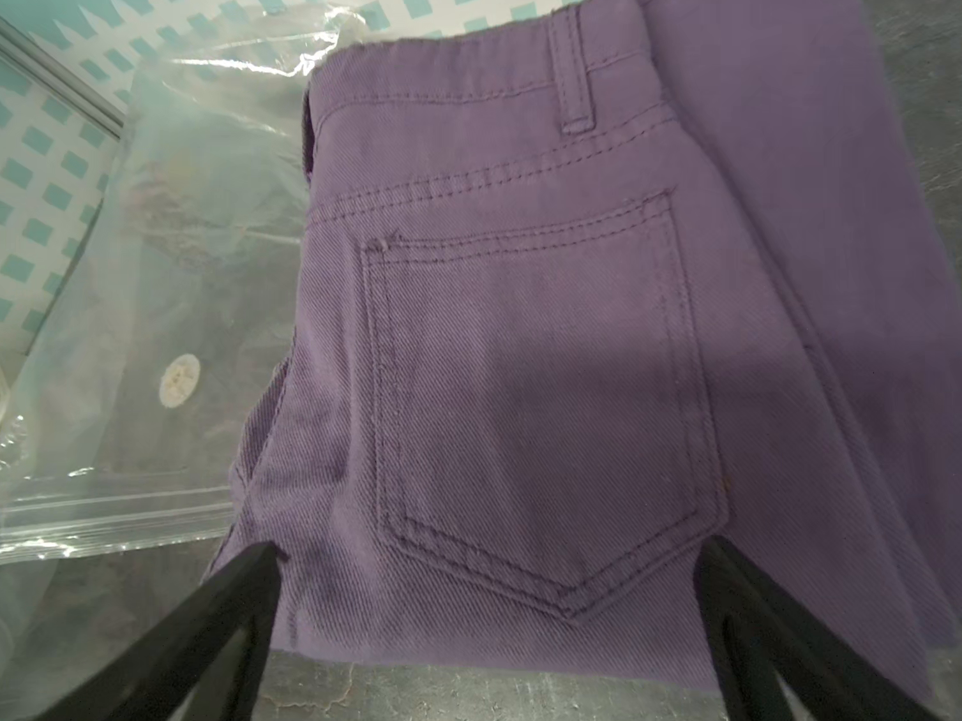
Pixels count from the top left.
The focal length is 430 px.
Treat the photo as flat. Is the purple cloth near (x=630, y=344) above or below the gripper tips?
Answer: Above
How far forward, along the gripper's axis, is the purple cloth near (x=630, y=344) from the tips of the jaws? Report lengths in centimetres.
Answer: ~7.9 centimetres
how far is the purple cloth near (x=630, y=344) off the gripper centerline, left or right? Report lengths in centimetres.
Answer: Right 5.2 centimetres
